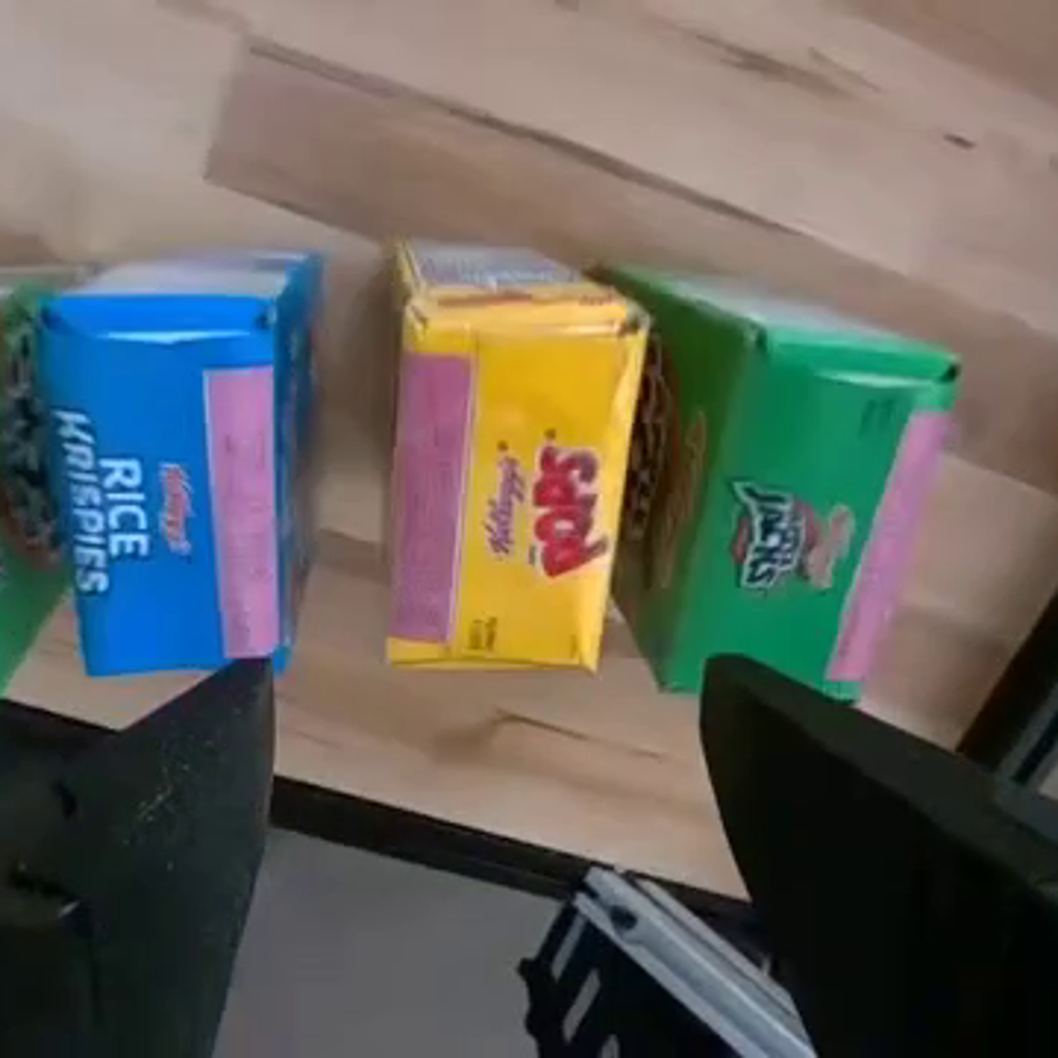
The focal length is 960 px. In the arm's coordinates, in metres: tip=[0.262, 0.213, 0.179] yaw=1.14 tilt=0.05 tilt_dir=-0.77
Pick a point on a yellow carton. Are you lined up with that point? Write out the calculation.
Yellow carton: at (524, 339)
Spot straight below the gripper: (476, 488)
Error right in the image ≈ 0.008 m
Error up in the image ≈ 0.027 m
Image right, in the arm's axes = (cos(yaw), sin(yaw)) = (cos(1.14), sin(1.14)) = (0.418, 0.909)
Image up, in the arm's axes = (-sin(yaw), cos(yaw)) = (-0.909, 0.418)
Move = error right * image right + error up * image up = 0.008 * (0.418, 0.909) + 0.027 * (-0.909, 0.418) = (-0.021, 0.019) m
New position = tip + move = (0.262, 0.213) + (-0.021, 0.019) = (0.241, 0.232) m
Distance to move = sqrt((-0.021)^2 + 0.019^2) = 0.028 m
Lined up (within 0.02 m)? 0.028 >= 0.02, so no
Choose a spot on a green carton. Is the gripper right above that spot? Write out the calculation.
Green carton: at (792, 398)
Spot straight below the gripper: (476, 488)
Error right in the image ≈ 0.054 m
Error up in the image ≈ 0.017 m
Image right, in the arm's axes = (cos(yaw), sin(yaw)) = (cos(1.14), sin(1.14)) = (0.418, 0.909)
Image up, in the arm's axes = (-sin(yaw), cos(yaw)) = (-0.909, 0.418)
Move = error right * image right + error up * image up = 0.054 * (0.418, 0.909) + 0.017 * (-0.909, 0.418) = (0.007, 0.056) m
New position = tip + move = (0.262, 0.213) + (0.007, 0.056) = (0.269, 0.269) m
Distance to move = sqrt(0.007^2 + 0.056^2) = 0.056 m
Lined up (within 0.02 m)? 0.056 >= 0.02, so no
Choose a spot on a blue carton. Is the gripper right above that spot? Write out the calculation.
Blue carton: at (177, 336)
Spot straight below the gripper: (476, 488)
Error right in the image ≈ -0.051 m
Error up in the image ≈ 0.027 m
Image right, in the arm's axes = (cos(yaw), sin(yaw)) = (cos(1.14), sin(1.14)) = (0.418, 0.909)
Image up, in the arm's axes = (-sin(yaw), cos(yaw)) = (-0.909, 0.418)
Move = error right * image right + error up * image up = -0.051 * (0.418, 0.909) + 0.027 * (-0.909, 0.418) = (-0.046, -0.035) m
New position = tip + move = (0.262, 0.213) + (-0.046, -0.035) = (0.216, 0.178) m
Distance to move = sqrt((-0.046)^2 + (-0.035)^2) = 0.058 m
Lined up (within 0.02 m)? 0.058 >= 0.02, so no
